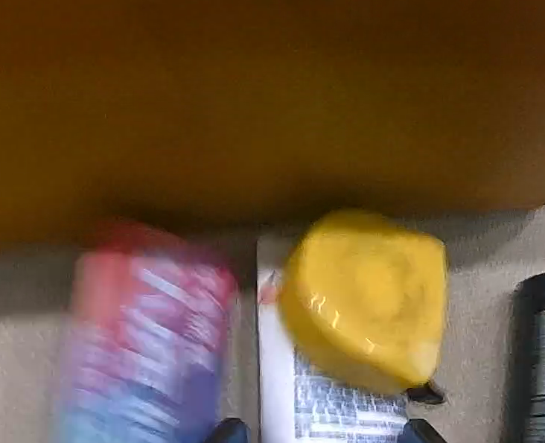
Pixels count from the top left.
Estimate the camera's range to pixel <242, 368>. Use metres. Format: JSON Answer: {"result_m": 0.160}
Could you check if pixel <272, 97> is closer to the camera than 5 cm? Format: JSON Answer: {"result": false}
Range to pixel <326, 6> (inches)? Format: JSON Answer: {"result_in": 3.7}
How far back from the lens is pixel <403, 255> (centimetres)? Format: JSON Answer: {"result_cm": 15.8}
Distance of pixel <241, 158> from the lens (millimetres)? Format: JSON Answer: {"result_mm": 138}
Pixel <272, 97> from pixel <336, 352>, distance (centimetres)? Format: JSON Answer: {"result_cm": 6.8}
